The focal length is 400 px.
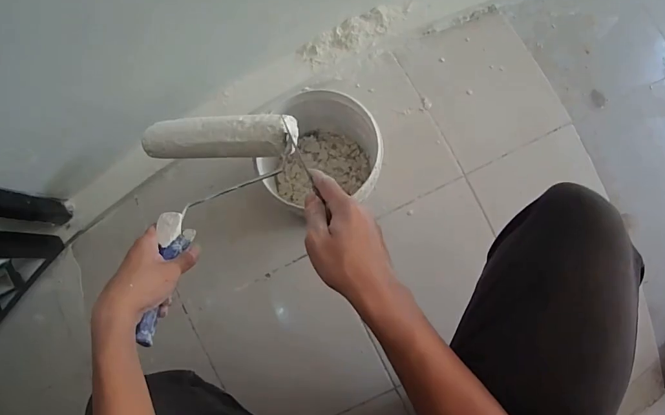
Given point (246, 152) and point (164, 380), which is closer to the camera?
point (164, 380)

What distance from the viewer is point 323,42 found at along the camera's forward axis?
735 mm

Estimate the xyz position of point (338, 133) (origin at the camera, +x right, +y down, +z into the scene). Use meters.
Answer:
(0.012, -0.139, 0.741)

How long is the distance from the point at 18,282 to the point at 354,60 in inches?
33.02

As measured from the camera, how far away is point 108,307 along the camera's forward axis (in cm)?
32.3

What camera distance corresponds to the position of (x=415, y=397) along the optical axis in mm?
327

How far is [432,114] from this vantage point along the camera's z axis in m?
0.751

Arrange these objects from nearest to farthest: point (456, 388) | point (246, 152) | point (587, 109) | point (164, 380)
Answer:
point (456, 388) < point (164, 380) < point (246, 152) < point (587, 109)

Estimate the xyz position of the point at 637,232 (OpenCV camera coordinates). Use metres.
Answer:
(0.707, 0.033, 0.721)

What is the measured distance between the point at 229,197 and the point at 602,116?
2.828 feet

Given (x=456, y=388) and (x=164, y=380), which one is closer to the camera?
(x=456, y=388)

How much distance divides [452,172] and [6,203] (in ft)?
2.735

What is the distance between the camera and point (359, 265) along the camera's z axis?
356 mm

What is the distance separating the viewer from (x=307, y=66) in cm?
73.7

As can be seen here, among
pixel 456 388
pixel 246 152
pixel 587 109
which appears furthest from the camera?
pixel 587 109

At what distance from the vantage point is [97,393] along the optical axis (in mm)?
296

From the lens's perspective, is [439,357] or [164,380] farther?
[164,380]

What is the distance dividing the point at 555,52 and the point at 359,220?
78.1cm

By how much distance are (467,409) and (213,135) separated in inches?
17.05

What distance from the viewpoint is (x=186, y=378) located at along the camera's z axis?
425 mm

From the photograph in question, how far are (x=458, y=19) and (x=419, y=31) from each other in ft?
0.360

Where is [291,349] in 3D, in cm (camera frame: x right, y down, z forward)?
(-7.8, 27.0, 72.4)

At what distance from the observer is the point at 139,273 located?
1.198 feet
